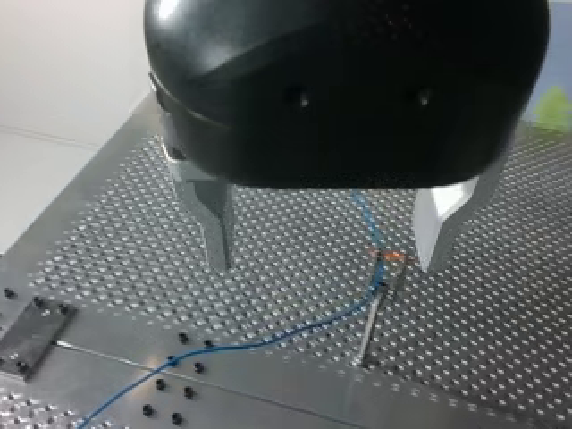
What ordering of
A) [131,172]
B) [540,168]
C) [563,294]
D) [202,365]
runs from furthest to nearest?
[540,168] > [131,172] > [563,294] > [202,365]

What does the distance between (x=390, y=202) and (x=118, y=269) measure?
1.320 ft

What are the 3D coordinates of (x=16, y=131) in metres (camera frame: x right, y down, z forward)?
(-1.001, -0.309, 2.038)

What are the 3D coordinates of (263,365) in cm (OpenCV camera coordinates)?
(-2.4, 16.3, 58.2)

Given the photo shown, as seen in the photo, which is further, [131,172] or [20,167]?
[20,167]

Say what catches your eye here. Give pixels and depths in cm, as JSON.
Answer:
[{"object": "clip post", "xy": [369, 331], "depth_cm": 57.2}]

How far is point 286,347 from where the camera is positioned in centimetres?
60.3

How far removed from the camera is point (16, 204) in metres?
1.755

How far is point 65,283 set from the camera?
646 millimetres

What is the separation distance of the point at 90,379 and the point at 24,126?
1.718m

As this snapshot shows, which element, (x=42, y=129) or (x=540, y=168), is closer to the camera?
(x=540, y=168)

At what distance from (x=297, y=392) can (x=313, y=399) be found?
0.018m

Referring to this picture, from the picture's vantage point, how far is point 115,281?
0.655 metres

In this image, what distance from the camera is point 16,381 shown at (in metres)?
0.542

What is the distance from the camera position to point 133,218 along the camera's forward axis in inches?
29.30

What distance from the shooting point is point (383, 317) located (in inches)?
25.52

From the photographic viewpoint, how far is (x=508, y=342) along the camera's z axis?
63.4 centimetres

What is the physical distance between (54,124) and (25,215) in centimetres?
40.9
